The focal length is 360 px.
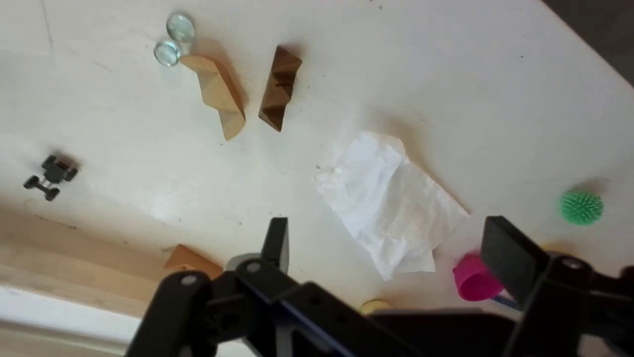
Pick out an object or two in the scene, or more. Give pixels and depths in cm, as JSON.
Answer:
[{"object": "crumpled white cloth", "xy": [396, 208], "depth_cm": 36.8}, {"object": "pink bowl", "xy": [470, 274], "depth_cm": 42.0}]

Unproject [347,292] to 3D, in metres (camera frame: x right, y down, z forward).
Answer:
(0.035, 0.142, 0.460)

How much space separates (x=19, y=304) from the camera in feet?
1.239

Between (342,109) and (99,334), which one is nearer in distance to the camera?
(342,109)

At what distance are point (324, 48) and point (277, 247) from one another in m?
0.209

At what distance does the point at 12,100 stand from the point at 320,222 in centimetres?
29.0

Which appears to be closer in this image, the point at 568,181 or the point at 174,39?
the point at 174,39

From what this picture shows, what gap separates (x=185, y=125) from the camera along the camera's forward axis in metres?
0.319

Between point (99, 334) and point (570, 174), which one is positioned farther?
point (99, 334)

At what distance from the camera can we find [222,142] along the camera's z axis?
0.331 m

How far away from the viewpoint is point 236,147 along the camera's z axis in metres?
0.335

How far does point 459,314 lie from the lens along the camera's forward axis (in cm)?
9.6

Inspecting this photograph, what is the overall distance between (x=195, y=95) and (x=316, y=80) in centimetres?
10.3

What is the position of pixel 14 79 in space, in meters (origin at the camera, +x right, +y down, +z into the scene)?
(-0.240, -0.079, 0.286)

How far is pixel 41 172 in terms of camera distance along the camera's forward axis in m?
0.334

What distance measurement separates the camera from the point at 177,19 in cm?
26.9

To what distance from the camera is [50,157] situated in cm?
32.1

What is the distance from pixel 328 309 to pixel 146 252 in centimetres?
36.6
